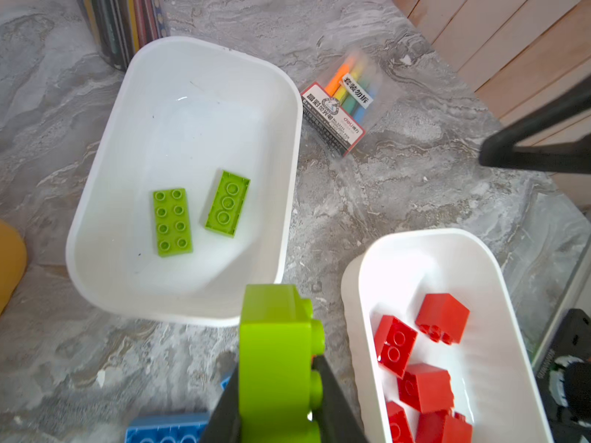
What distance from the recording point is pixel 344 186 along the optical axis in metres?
0.32

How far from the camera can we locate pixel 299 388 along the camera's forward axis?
0.07m

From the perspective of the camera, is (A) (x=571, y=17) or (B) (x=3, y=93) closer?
(B) (x=3, y=93)

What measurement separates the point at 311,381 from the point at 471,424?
328mm

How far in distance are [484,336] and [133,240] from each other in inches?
14.93

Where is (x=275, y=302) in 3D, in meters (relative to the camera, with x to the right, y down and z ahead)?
(-0.006, 0.024, 0.076)

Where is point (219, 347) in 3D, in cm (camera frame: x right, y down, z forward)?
(-7.6, 11.6, 23.7)

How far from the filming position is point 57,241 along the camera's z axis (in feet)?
0.73

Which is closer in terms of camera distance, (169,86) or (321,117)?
(169,86)

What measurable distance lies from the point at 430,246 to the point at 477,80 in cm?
37.3

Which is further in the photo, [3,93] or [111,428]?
[3,93]

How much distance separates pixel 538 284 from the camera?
367mm

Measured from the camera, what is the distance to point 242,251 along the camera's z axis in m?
0.26

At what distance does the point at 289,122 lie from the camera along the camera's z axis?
268mm

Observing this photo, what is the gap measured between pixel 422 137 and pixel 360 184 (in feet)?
0.44

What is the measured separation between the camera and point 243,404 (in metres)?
0.07

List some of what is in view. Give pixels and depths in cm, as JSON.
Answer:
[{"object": "lime green lego", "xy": [274, 344], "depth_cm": 6.5}]

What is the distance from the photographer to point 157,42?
0.23 metres
